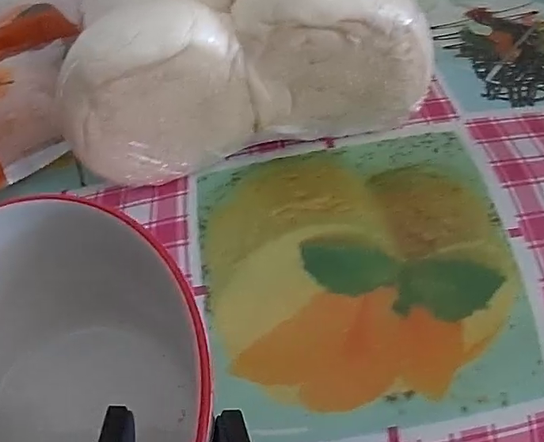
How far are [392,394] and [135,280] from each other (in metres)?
0.086

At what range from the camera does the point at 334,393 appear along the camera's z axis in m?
0.144

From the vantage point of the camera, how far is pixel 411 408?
0.138 m

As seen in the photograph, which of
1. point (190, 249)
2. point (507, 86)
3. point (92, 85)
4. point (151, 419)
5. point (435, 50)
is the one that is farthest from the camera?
point (435, 50)

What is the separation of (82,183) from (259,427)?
0.139 metres

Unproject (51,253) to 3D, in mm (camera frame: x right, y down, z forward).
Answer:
(-66, 9, 135)

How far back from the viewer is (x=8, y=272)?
13.7cm

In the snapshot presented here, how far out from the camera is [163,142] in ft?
0.596

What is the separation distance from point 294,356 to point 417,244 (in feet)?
0.194

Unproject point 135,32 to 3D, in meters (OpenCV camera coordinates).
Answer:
(-0.044, -0.066, 0.155)

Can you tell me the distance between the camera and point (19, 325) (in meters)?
0.146

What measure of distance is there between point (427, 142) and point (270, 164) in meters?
0.067

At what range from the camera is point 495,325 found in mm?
148

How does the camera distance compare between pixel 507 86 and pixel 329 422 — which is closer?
pixel 329 422

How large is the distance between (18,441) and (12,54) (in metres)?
0.213

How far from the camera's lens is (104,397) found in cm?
14.1

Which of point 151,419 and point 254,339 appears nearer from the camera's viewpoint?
point 151,419

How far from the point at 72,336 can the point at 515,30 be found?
10.59 inches

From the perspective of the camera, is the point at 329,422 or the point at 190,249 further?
the point at 190,249

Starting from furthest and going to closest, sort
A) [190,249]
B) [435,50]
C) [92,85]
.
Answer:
[435,50] > [190,249] > [92,85]

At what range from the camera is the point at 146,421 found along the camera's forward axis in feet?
0.440

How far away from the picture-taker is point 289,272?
0.557ft

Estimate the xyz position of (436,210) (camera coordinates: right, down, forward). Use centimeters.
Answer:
(6.2, -0.5, 17.5)
